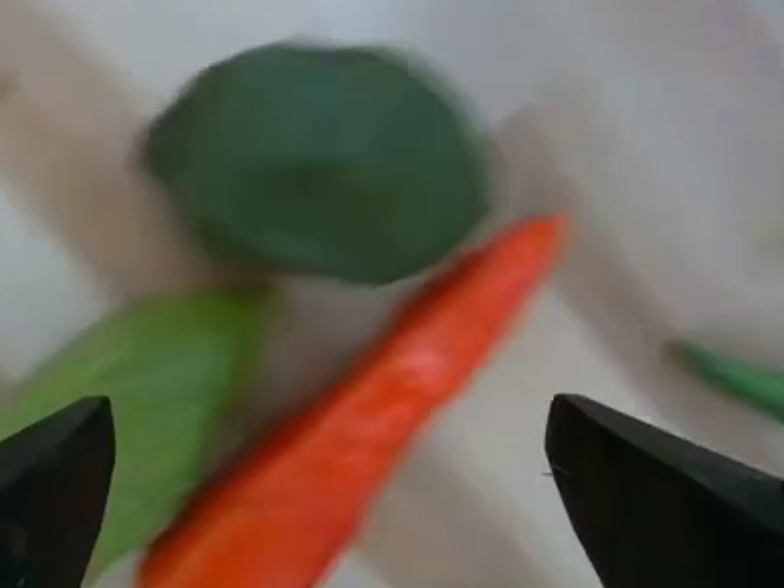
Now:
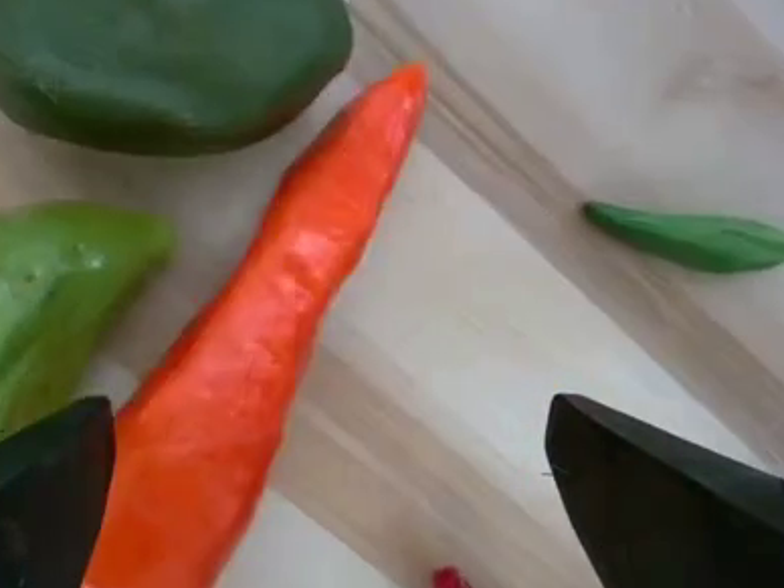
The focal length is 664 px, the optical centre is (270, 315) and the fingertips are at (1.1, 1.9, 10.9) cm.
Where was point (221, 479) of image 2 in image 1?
[302, 539]
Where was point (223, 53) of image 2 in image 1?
[380, 227]
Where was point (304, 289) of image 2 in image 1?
[410, 396]
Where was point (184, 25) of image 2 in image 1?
[350, 201]
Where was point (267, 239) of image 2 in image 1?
[386, 353]
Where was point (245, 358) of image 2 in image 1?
[345, 445]
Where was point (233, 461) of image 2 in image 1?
[316, 526]
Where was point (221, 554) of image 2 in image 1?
out of view
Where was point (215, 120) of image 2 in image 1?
[363, 277]
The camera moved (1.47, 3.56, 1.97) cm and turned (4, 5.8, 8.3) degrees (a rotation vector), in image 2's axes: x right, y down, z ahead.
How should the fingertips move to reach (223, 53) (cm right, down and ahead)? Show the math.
Match in image 1: (380, 227)
Lens distortion: small
With the camera's turn undone = (380, 227) rotated by (-4, -5.8, -8.3) degrees = (301, 265)
Parallax in y = 265 - 53 = 212 px
Pixels from centre = 265 - 315 = -50 px
Depth = (focal length × move down - pixels from centre × move ahead) / parallax = (664 × 3.56 - (-50) × 1.97) / 212 = (2363.84 - (-98.5)) / 212 = 2462.34 / 212 = 11.6 cm
Right of the camera = (x - centre x) × depth / focal length = (223 - 270) × 11.6 / 664 = -0.8 cm
Down from the camera = (y - centre y) × depth / focal length = (53 - 315) × 11.6 / 664 = -4.6 cm
From the fingertips = (right, down, depth) - fingertips = (-0.8, -4.6, 11.6) - (1.1, 1.9, 10.9) = (-1.9, -6.5, 0.7) cm
Is that point where the fingertips would close? no
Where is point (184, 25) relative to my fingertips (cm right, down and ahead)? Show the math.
Match in image 1: (350, 201)
Lens distortion: small
With the camera's turn undone = (350, 201) rotated by (-4, -5.8, -8.3) degrees = (268, 243)
Parallax in y = 243 - 25 = 218 px
Pixels from centre = 243 - 315 = -72 px
Depth = (focal length × move down - pixels from centre × move ahead) / parallax = (664 × 3.56 - (-72) × 1.97) / 218 = (2363.84 - (-141.84)) / 218 = 2505.68 / 218 = 11.5 cm
Right of the camera = (x - centre x) × depth / focal length = (184 - 270) × 11.5 / 664 = -1.5 cm
Down from the camera = (y - centre y) × depth / focal length = (25 - 315) × 11.5 / 664 = -5.0 cm
From the fingertips = (right, down, depth) - fingertips = (-1.5, -5.0, 11.5) - (1.1, 1.9, 10.9) = (-2.6, -6.9, 0.6) cm
Is that point where the fingertips would close? no
